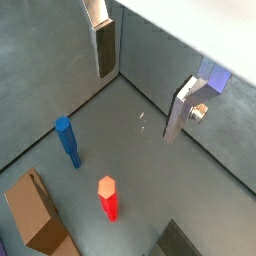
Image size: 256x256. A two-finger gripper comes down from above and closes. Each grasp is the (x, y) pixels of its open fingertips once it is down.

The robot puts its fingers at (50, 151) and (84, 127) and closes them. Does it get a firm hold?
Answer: Yes

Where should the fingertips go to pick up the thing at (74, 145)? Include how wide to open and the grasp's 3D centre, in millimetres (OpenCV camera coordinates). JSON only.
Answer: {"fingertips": [[55, 146], [80, 130]], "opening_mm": 44, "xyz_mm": [-95, 12, 261]}

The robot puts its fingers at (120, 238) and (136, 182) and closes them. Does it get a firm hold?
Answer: No

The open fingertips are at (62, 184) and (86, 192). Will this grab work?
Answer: No

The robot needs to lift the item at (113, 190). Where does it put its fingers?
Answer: [[92, 205], [124, 192]]

